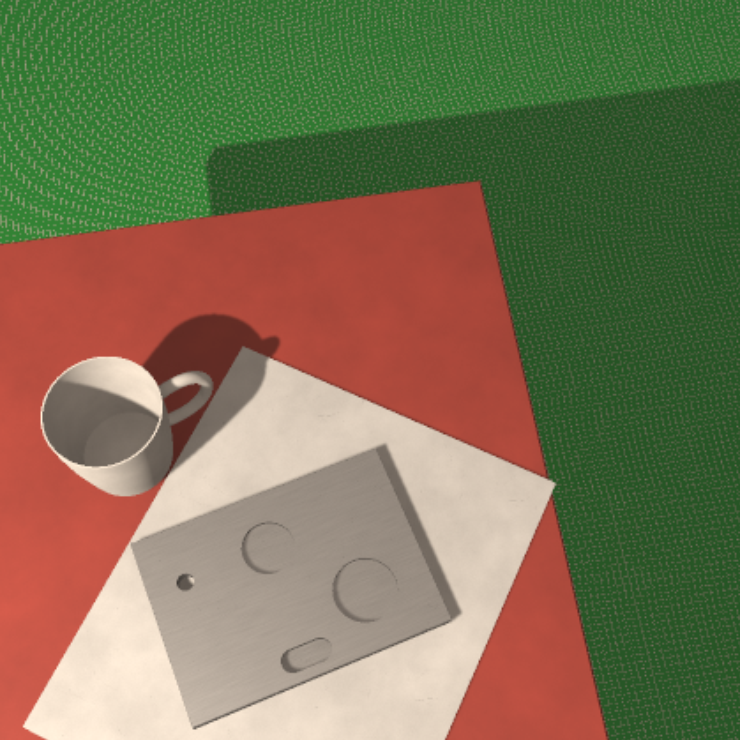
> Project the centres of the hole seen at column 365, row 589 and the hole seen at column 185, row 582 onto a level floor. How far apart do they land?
About 141 millimetres.
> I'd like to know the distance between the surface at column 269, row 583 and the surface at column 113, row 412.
About 199 millimetres.
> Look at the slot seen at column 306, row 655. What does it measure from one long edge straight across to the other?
About 19 millimetres.
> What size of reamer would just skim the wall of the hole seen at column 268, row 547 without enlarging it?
About 43 millimetres.
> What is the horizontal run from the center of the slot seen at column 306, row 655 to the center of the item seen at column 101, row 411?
About 227 millimetres.
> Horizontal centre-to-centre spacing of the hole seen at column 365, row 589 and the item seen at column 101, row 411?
About 229 millimetres.
